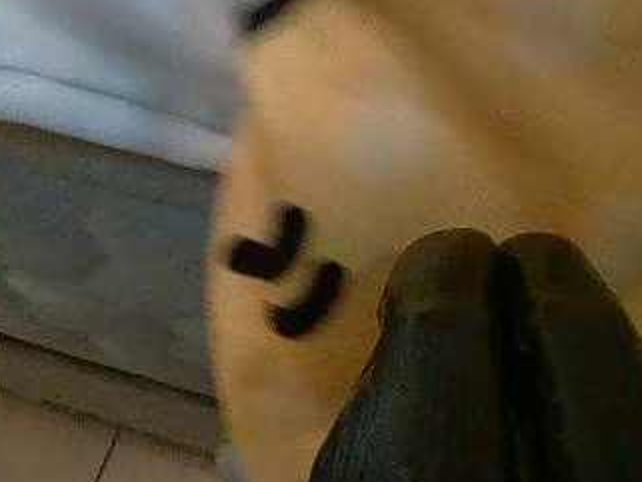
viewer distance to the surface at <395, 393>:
2.6 in
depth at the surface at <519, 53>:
3.8 in
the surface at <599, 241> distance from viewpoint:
4.0 in
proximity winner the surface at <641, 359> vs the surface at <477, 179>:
the surface at <641, 359>
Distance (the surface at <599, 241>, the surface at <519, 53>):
1.1 in
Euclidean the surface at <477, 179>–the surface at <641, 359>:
1.7 in
